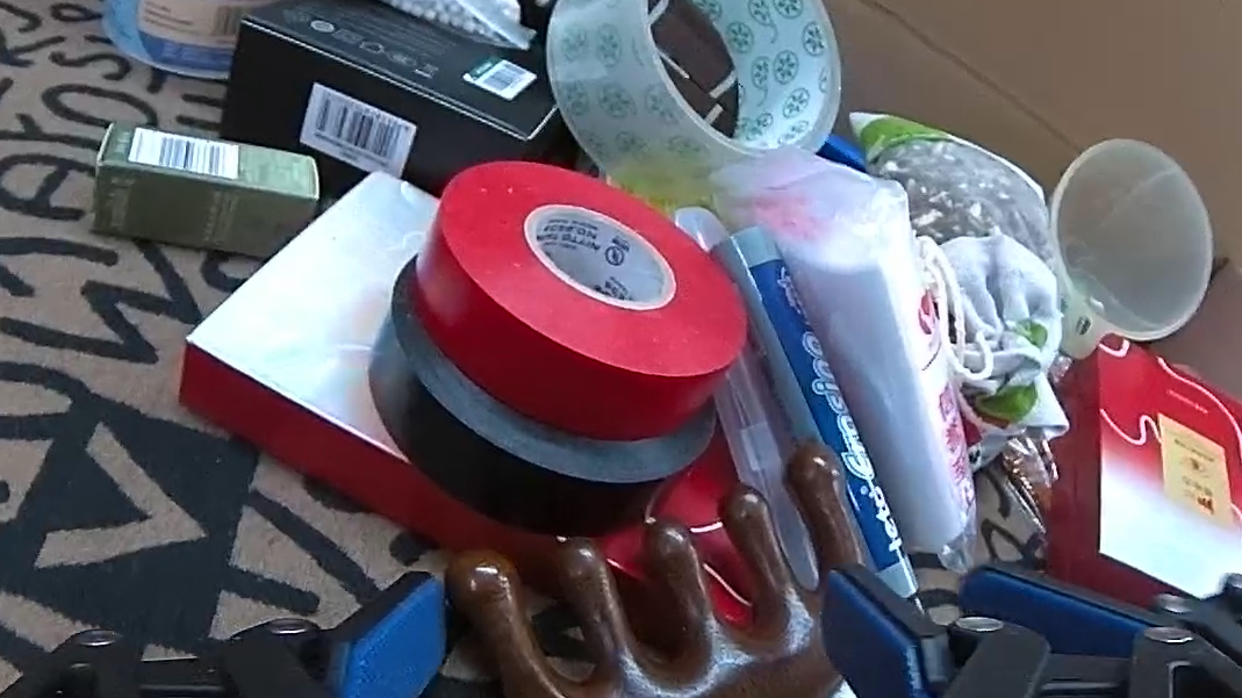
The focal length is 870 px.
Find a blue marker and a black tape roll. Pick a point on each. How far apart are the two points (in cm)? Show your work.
Blue marker: at (809, 391), depth ≈ 20.9 cm
Black tape roll: at (531, 476), depth ≈ 16.7 cm
Offset across the image ≈ 6.4 cm
Depth offset = 20.9 - 16.7 = 4.2 cm
Straight-line distance = √(offset across the image² + depth offset²) = √(6.4² + 4.2²) = 7.7 cm
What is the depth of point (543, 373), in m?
0.166
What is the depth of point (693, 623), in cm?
17.1
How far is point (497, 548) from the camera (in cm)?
18.0
